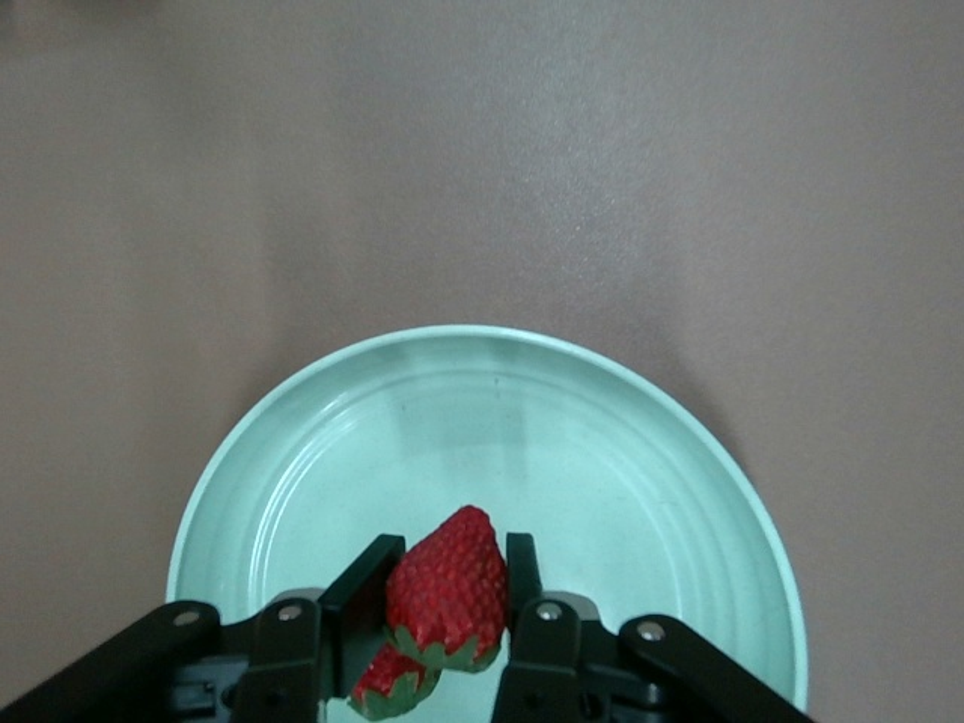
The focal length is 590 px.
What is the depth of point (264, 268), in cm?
21.1
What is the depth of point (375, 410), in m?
0.195
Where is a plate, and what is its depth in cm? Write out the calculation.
Pixel: (413, 425)
Opposite edges: (216, 452), (778, 536)
Size in pixels = sqrt((778 - 216)^2 + (536 - 452)^2) = 568 px
True size ≈ 17.3 cm
Depth = focal length * true size / size in pixels = 590 * 17.3 / 568 = 18.0 cm
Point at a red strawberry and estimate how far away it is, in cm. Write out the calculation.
Pixel: (446, 591)
Opposite edges: (447, 520), (447, 668)
Size in pixels = 668 - 520 = 148 px
True size ≈ 3.2 cm
Depth = focal length * true size / size in pixels = 590 * 3.2 / 148 = 12.8 cm
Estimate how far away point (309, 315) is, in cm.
21.0
